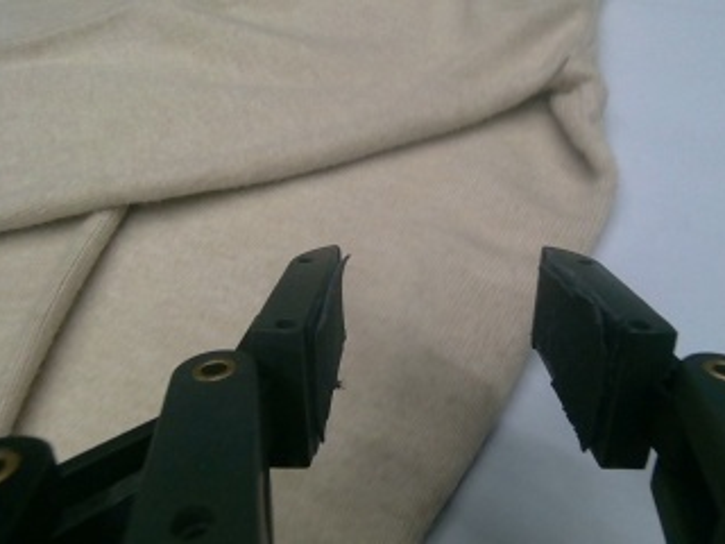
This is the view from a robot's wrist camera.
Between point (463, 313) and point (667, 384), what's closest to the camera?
point (667, 384)

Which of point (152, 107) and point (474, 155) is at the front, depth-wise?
point (474, 155)

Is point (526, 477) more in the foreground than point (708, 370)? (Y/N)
N

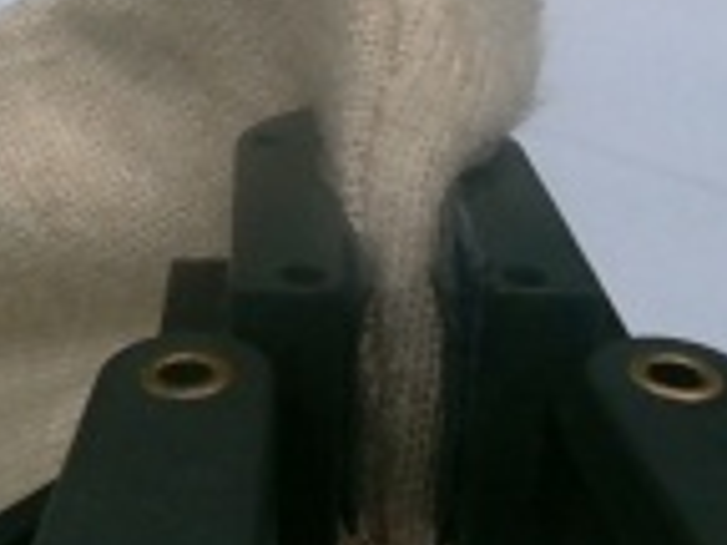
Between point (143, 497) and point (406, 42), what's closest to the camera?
point (143, 497)

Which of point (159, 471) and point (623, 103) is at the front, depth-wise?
point (159, 471)

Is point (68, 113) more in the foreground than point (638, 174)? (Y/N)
Y

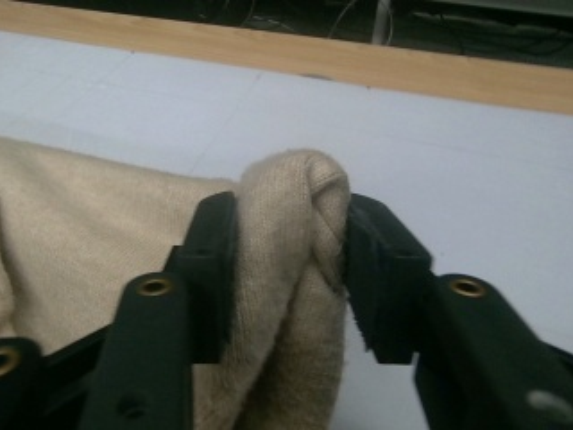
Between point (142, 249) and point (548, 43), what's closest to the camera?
point (142, 249)

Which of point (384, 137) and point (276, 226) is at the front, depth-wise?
point (276, 226)

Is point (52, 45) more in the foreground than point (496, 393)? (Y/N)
N

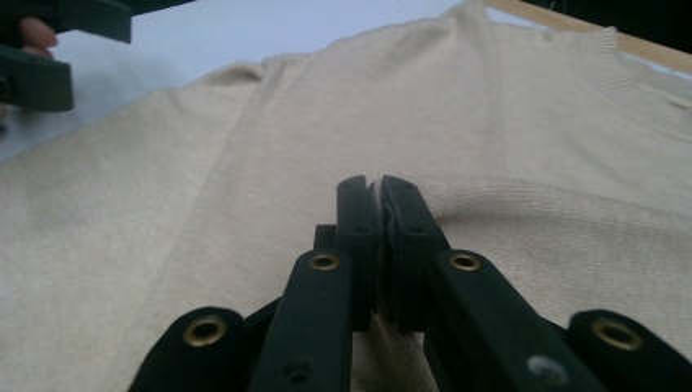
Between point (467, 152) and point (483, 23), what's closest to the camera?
point (467, 152)

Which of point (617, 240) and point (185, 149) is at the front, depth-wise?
point (617, 240)

